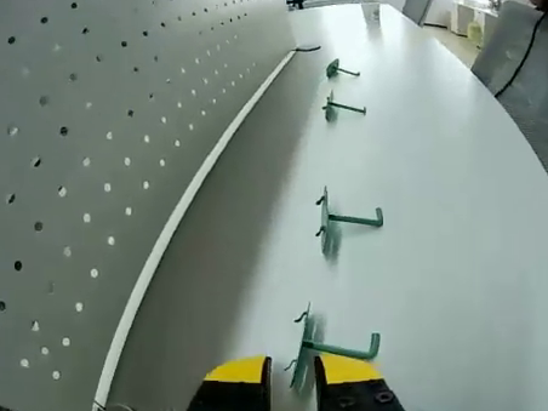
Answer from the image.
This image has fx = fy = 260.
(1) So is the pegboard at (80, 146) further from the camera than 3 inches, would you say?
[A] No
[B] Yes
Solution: [B] Yes
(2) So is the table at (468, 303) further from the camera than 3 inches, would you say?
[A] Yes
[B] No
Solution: [A] Yes
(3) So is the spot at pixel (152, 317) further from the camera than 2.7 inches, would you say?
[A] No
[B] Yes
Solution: [B] Yes
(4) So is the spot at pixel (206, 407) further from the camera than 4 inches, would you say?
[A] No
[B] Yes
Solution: [A] No
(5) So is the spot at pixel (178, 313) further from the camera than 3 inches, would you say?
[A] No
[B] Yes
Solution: [B] Yes
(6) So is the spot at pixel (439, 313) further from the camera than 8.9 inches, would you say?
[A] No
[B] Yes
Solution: [A] No
